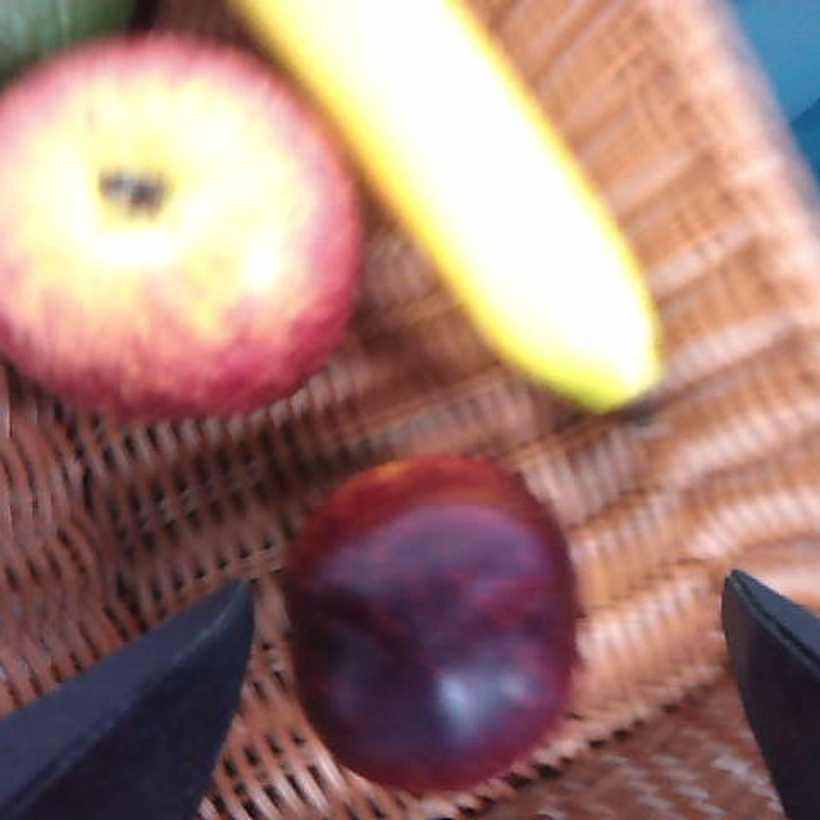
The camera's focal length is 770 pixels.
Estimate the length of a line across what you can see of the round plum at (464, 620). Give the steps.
Physical span: about 5.3 cm
Endpoints: (290, 641), (578, 607)
Span in the image = sqrt((578 - 290)^2 + (641 - 607)^2) = 290 px
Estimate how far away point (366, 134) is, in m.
0.16
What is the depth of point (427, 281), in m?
0.20
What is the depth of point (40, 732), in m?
0.08
